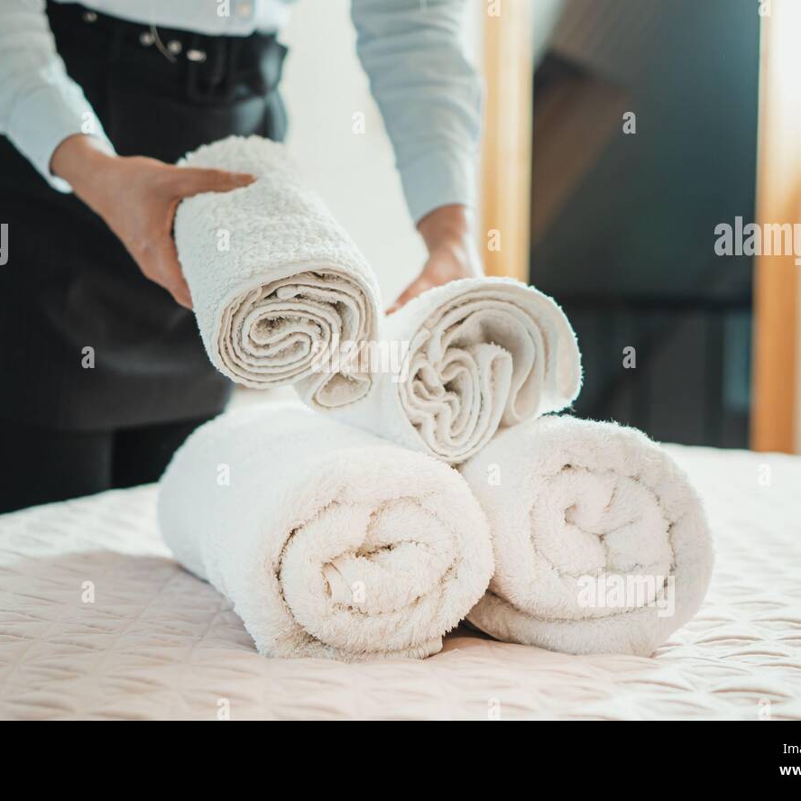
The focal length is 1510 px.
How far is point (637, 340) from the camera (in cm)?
452.0
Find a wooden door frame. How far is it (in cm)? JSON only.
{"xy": [775, 268], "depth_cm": 369.5}
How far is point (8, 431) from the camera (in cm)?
191.8
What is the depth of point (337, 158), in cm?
407.5
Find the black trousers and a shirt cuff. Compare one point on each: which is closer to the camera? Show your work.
Black trousers: at (59, 457), depth ≈ 193.6 cm
Shirt cuff: at (54, 127), depth ≈ 158.5 cm
Depths: 158.5 < 193.6
Closer: shirt cuff
